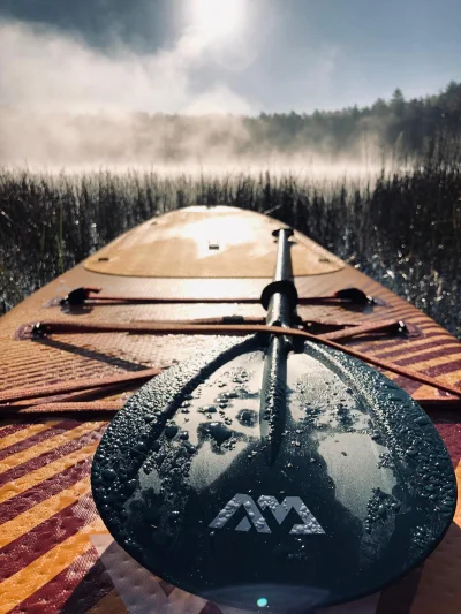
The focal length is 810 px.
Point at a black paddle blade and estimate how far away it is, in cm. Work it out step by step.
Pixel: (276, 479)
Endpoints: (92, 469), (455, 490)
Span in pixels = sqrt((455 - 92)^2 + (490 - 469)^2) = 364 px
Real span: about 21.0 cm
Distance = focal length * real span / span in pixels = 810 * 21.0 / 364 = 46.7 cm
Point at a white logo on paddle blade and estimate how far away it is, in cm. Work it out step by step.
Pixel: (259, 518)
Endpoints: (220, 512), (318, 522)
Span in pixels = sqrt((318 - 220)^2 + (522 - 512)^2) = 99 px
Real span: about 5.5 cm
Distance = focal length * real span / span in pixels = 810 * 5.5 / 99 = 45.0 cm
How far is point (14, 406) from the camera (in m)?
0.590
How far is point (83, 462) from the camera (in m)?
0.534
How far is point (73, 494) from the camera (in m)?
0.506
